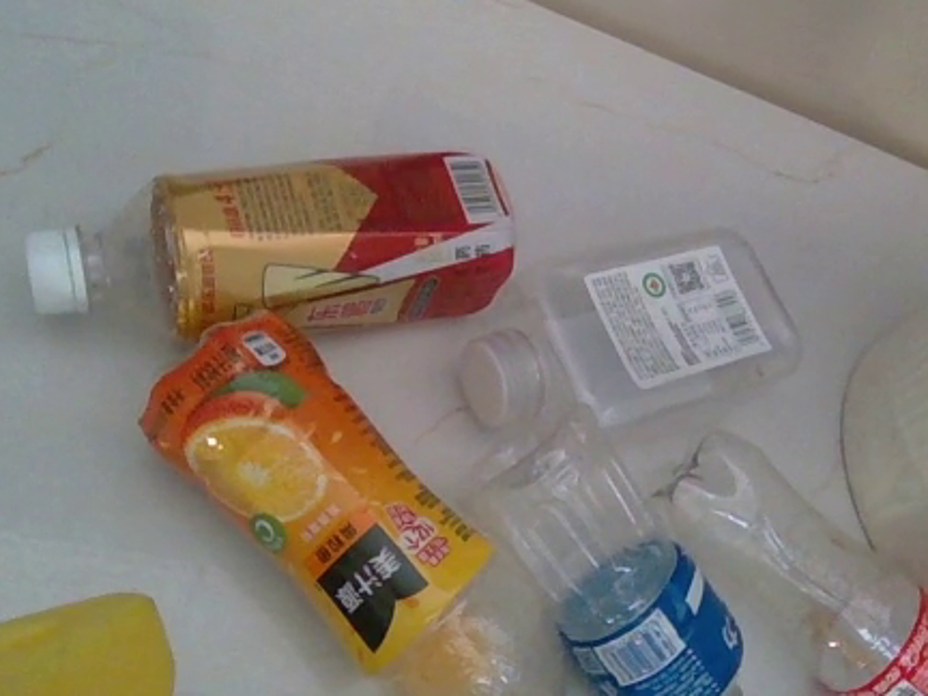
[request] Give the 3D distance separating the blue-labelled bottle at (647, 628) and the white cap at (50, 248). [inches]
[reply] 9.9
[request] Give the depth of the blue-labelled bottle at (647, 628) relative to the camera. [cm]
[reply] 30.5
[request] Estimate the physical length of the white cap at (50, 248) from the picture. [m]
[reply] 0.029
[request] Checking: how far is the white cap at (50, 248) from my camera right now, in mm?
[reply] 293
